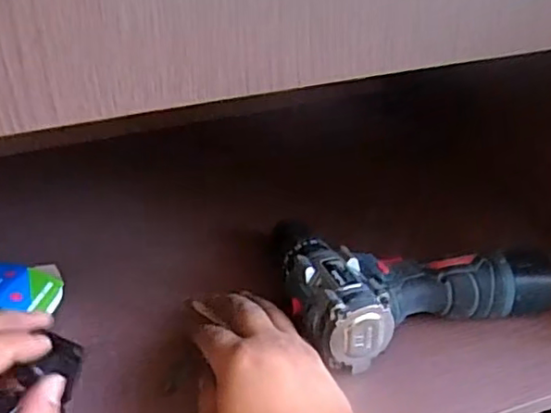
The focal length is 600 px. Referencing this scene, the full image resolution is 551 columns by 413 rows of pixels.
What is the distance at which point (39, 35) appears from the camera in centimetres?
25.9

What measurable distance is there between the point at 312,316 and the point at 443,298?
0.109 metres

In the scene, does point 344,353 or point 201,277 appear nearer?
point 344,353

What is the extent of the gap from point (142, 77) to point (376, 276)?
25.6 centimetres

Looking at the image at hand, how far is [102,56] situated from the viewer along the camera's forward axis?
27.3cm

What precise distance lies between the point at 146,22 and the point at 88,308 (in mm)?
314

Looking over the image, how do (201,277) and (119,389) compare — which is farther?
(201,277)

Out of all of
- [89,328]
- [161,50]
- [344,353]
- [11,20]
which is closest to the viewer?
[11,20]

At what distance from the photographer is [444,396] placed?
17.29 inches

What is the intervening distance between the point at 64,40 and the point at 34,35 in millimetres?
12

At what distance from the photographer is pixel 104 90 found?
0.923 feet

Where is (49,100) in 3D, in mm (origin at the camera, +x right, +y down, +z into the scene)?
(-102, -48, 276)

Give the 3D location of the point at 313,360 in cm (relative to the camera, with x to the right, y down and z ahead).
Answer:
(2.6, 10.4, 40.6)

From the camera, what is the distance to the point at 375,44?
0.573 m

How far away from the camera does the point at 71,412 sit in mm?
431

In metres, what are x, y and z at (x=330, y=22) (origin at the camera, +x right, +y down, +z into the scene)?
(0.052, -0.175, 0.571)

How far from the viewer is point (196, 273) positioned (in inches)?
21.92

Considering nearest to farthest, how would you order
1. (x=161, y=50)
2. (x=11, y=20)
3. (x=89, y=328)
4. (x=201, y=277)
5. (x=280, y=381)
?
(x=11, y=20) → (x=161, y=50) → (x=280, y=381) → (x=89, y=328) → (x=201, y=277)

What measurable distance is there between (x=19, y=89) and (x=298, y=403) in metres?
0.232

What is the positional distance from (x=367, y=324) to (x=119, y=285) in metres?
0.236

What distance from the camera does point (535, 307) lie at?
1.569 ft

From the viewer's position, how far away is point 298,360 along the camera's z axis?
39.5 cm

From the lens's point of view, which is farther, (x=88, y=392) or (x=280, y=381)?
(x=88, y=392)
